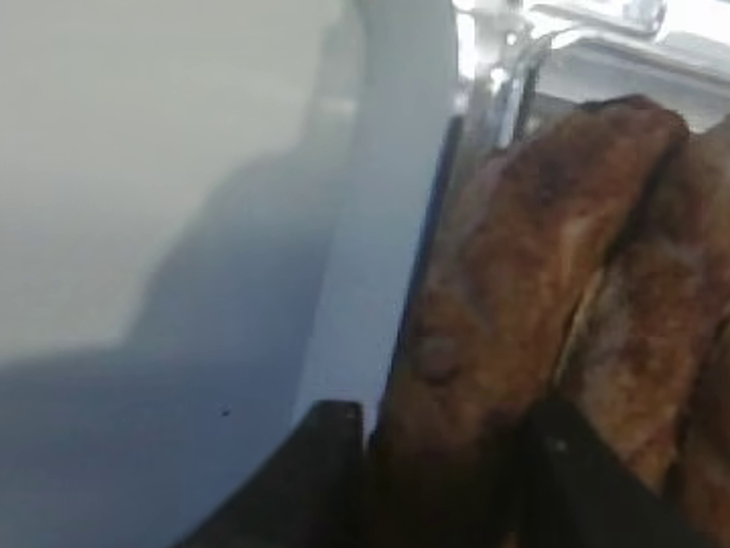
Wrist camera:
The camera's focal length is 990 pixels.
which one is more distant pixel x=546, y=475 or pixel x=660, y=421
Pixel x=660, y=421.
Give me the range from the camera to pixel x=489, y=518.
113 mm.
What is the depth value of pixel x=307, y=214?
171 mm.
